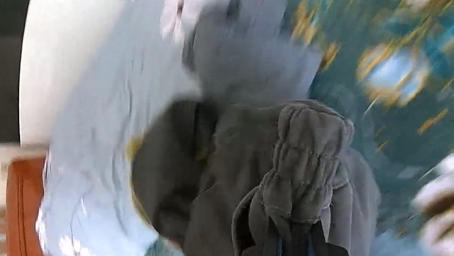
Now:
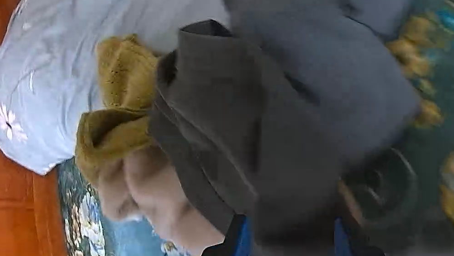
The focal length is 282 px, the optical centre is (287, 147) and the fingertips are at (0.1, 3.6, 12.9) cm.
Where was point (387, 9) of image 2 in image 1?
[275, 15]
